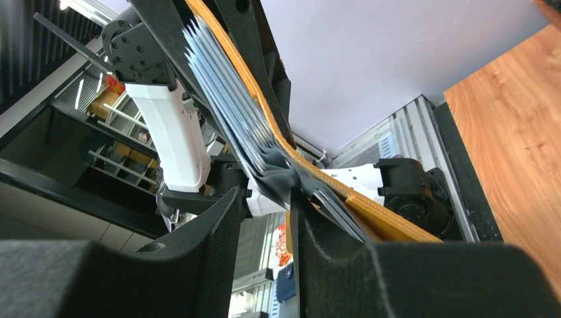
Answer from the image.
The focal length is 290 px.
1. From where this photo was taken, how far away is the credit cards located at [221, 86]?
approximately 5.1 inches
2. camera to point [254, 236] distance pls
approximately 39.0 inches
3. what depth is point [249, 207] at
approximately 16.6 inches
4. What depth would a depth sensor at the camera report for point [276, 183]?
approximately 5.4 inches
